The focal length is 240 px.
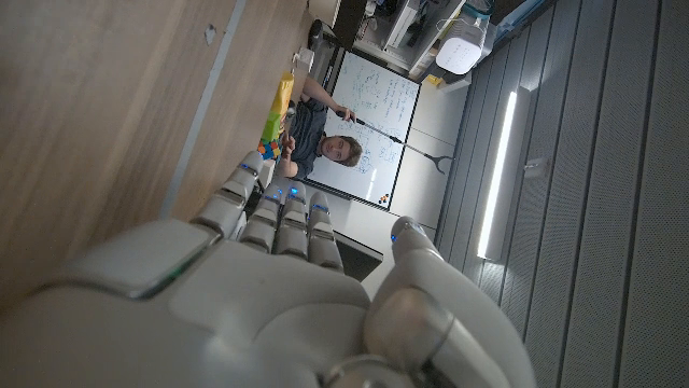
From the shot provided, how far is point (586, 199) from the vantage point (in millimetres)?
1233

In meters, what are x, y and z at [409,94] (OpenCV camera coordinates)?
(0.619, -0.864, 2.115)

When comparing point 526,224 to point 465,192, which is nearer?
point 526,224

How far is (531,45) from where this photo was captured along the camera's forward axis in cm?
185.5

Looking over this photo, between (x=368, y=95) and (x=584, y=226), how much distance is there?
5.293ft

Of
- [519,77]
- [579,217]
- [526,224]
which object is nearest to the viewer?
[579,217]

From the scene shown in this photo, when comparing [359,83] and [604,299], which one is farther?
[359,83]

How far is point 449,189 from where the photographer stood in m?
2.45

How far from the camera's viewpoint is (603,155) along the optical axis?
1.21 metres

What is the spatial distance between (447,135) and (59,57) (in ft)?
9.15

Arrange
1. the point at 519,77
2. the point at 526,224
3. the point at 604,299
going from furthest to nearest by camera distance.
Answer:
the point at 519,77 > the point at 526,224 > the point at 604,299

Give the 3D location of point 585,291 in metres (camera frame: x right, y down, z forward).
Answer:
(1.174, 0.405, 1.140)

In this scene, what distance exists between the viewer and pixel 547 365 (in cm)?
120.4

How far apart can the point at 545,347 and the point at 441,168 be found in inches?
64.14

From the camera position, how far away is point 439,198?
251.4 centimetres

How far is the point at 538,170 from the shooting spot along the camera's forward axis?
5.016ft

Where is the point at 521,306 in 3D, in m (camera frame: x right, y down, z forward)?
(1.076, 0.584, 1.411)

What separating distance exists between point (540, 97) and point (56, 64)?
2.23m

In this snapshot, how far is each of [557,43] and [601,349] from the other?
171.6 cm

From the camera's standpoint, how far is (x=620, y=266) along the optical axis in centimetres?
104.5

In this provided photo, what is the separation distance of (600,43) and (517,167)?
0.74m

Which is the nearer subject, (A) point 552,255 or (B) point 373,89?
(A) point 552,255

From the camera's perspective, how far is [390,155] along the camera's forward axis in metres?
2.07
